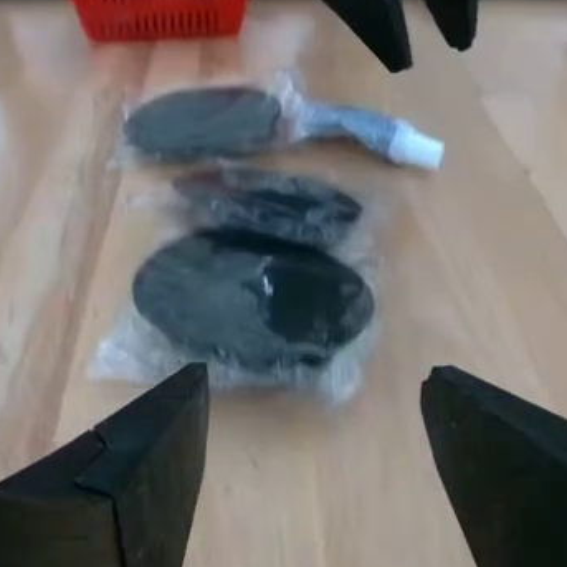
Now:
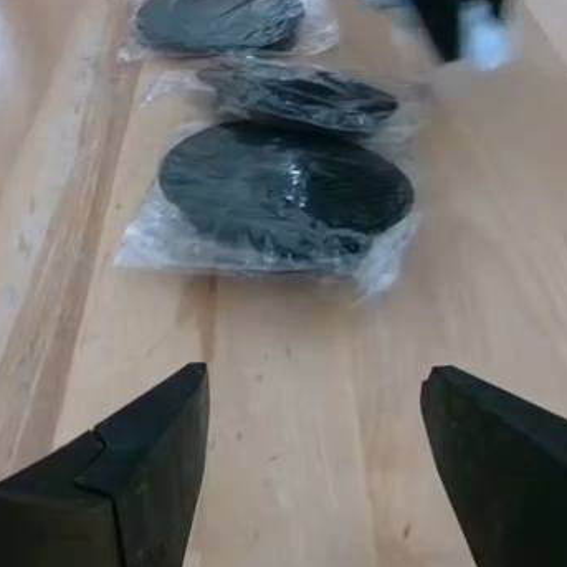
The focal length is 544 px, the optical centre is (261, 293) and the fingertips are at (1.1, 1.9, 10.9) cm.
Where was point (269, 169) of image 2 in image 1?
[238, 279]
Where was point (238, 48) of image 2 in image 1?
[215, 155]
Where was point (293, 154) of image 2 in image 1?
[261, 263]
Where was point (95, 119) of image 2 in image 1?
[76, 225]
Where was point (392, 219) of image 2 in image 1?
[354, 327]
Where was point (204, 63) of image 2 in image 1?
[178, 174]
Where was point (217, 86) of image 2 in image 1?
[190, 197]
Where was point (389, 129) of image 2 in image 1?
[353, 236]
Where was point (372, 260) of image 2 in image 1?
[336, 368]
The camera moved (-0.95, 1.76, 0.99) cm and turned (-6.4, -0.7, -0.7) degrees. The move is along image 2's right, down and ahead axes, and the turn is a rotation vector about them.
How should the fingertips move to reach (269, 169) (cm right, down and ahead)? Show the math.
In image 1: (238, 279)
Lens distortion: small
Corrected for the turn = (238, 279) rotated by (6.4, 0.7, 0.7) degrees = (245, 218)
Disparity in y = 218 - 169 = 49 px
Pixels from centre = 218 - 293 = -75 px
Depth = (focal length × move down - pixels from centre × move ahead) / disparity = (544 × 1.76 - (-75) × 0.99) / 49 = (957.44 - (-74.25)) / 49 = 1031.69 / 49 = 21.1 cm
Right of the camera = (x - centre x) × depth / focal length = (269 - 261) × 21.1 / 544 = 0.3 cm
Down from the camera = (y - centre y) × depth / focal length = (169 - 293) × 21.1 / 544 = -4.8 cm
From the fingertips = (right, down, depth) - fingertips = (0.3, -4.8, 21.1) - (1.1, 1.9, 10.9) = (-0.8, -6.7, 10.2) cm
Would the fingertips close on that exact spot? no
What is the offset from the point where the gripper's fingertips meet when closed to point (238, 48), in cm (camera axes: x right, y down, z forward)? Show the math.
In image 1: (215, 155)
Lens distortion: small
Corrected for the turn = (215, 155) rotated by (6.4, 0.7, 0.7) degrees = (222, 88)
Disparity in y = 88 - 48 = 40 px
Pixels from centre = 88 - 293 = -205 px
Depth = (focal length × move down - pixels from centre × move ahead) / disparity = (544 × 1.76 - (-205) × 0.99) / 40 = (957.44 - (-202.95)) / 40 = 1160.39 / 40 = 29.0 cm
Right of the camera = (x - centre x) × depth / focal length = (238 - 261) × 29.0 / 544 = -1.2 cm
Down from the camera = (y - centre y) × depth / focal length = (48 - 293) × 29.0 / 544 = -13.1 cm
From the fingertips = (right, down, depth) - fingertips = (-1.2, -13.1, 29.0) - (1.1, 1.9, 10.9) = (-2.3, -15.0, 18.1) cm
Would the fingertips close on that exact spot? no
